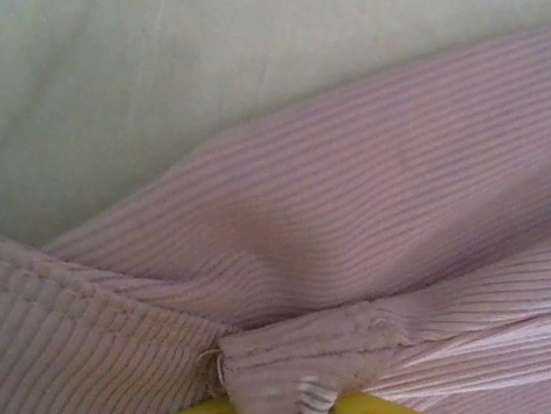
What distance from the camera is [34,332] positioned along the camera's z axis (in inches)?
2.87

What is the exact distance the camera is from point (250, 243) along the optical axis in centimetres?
8.6

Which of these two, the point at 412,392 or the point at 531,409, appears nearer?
the point at 412,392

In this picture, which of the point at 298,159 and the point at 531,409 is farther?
the point at 531,409

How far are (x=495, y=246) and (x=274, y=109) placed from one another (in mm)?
53

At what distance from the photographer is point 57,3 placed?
78 millimetres

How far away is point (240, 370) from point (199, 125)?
39mm

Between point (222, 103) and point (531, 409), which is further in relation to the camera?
point (531, 409)

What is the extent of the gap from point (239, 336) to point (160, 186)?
2.7 cm

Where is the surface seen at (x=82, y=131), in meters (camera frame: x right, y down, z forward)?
(-0.029, -0.011, 0.082)

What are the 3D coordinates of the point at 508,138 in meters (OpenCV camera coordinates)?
(0.045, -0.013, 0.102)

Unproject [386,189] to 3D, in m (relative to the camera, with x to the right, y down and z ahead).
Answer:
(0.019, -0.003, 0.093)

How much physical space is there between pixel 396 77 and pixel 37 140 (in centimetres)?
5.9

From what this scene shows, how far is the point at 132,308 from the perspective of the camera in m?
0.08

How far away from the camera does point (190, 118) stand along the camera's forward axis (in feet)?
0.28

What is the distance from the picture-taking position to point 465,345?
96 millimetres

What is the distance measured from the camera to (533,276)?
0.10 meters

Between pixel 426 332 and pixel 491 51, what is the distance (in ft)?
0.17

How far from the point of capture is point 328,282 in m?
0.09

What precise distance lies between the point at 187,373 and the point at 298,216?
3.0 cm

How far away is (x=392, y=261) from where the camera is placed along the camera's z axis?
0.318 feet
